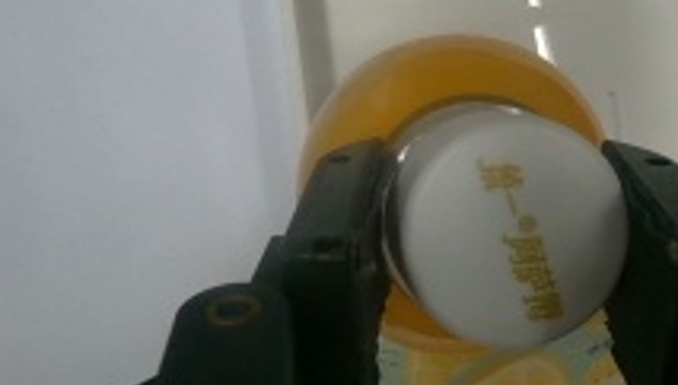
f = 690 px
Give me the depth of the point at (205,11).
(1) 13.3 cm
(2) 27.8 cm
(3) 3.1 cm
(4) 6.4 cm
2
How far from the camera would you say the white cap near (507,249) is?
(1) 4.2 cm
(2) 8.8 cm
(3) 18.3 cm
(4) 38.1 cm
2
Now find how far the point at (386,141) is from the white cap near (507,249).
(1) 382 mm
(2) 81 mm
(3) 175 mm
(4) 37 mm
4
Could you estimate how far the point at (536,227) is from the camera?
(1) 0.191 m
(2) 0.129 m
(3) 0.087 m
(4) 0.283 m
3
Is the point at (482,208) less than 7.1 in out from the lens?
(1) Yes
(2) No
1
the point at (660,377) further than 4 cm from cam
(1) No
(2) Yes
2
